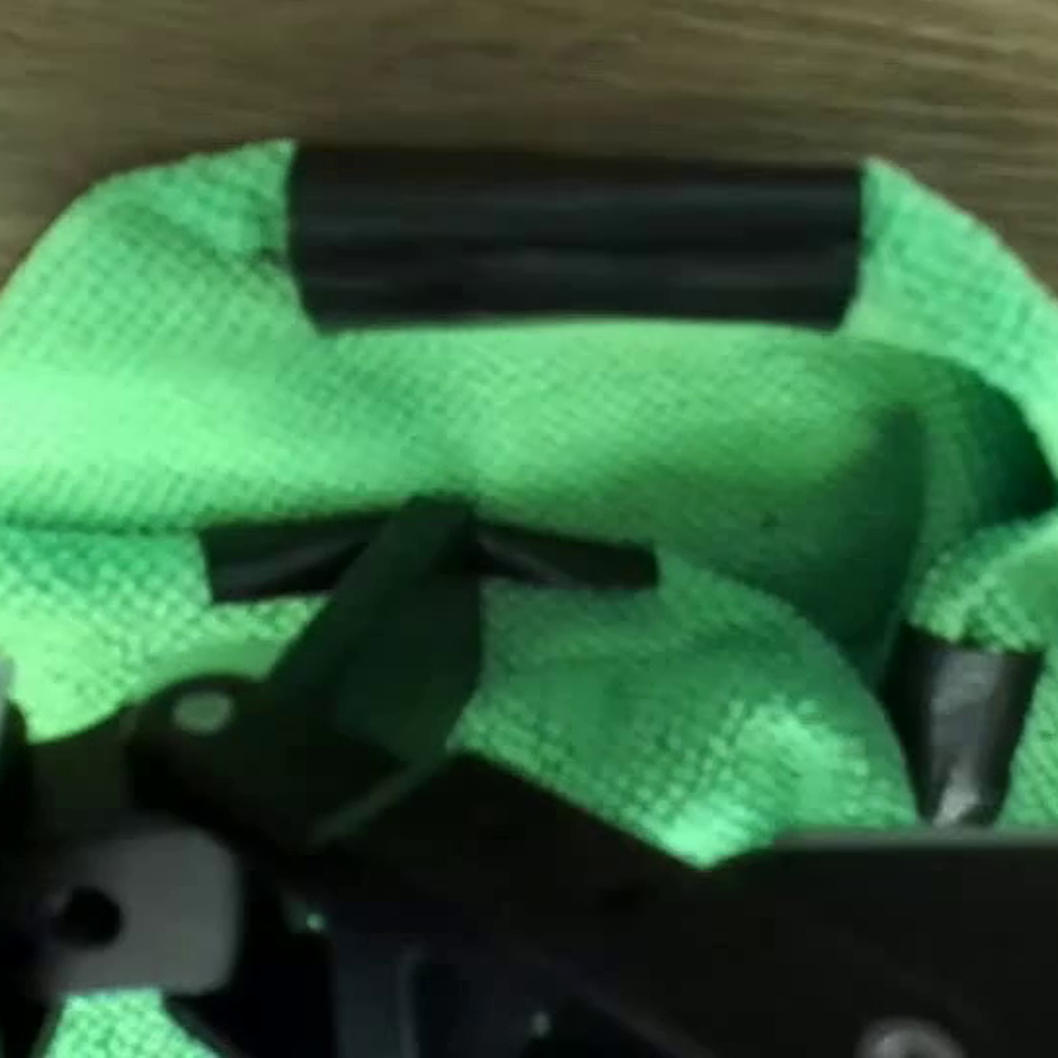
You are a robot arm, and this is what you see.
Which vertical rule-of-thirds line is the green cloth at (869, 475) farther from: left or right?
left
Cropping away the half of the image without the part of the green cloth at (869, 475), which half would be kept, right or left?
right
